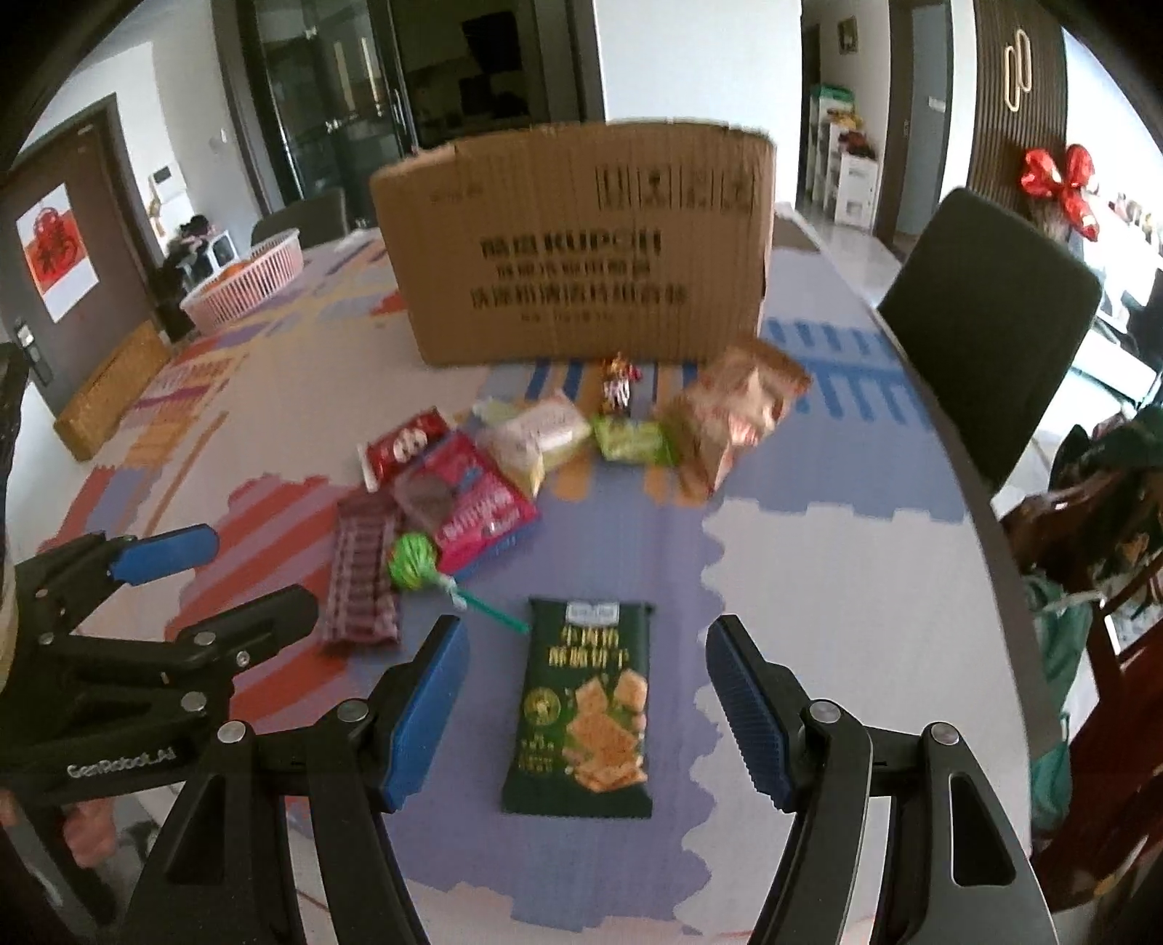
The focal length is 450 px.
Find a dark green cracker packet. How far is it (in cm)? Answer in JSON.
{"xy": [579, 759], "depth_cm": 13.6}
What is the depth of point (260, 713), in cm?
15.7
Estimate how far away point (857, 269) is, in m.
2.017
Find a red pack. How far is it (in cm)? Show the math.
Position in the image: (454, 493)
Endpoints: (425, 531), (499, 473)
Size in the image = sqrt((499 - 425)^2 + (531 - 473)^2) = 94 px
Real size: about 4.6 cm
Distance = focal length * real size / size in the image = 450 * 4.6 / 94 = 22.0 cm
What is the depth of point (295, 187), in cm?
129.4
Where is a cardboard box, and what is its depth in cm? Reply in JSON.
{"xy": [551, 240], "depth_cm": 21.8}
